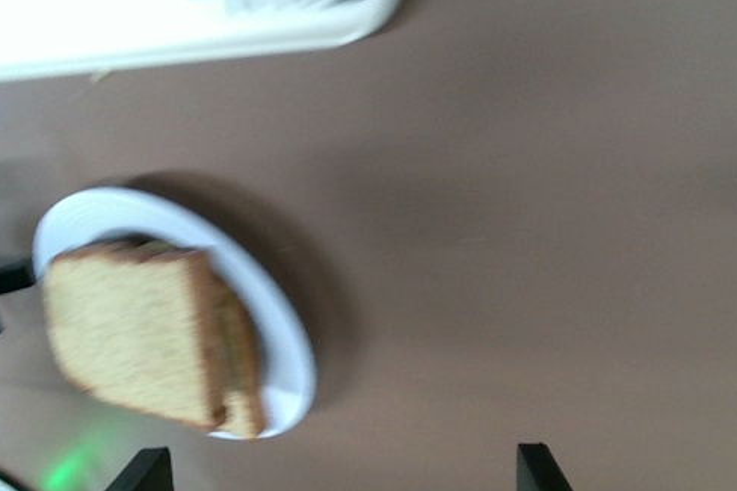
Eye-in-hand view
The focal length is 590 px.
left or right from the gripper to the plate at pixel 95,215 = left
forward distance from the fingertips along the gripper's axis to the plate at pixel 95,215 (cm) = 22
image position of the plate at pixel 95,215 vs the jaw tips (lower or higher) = higher
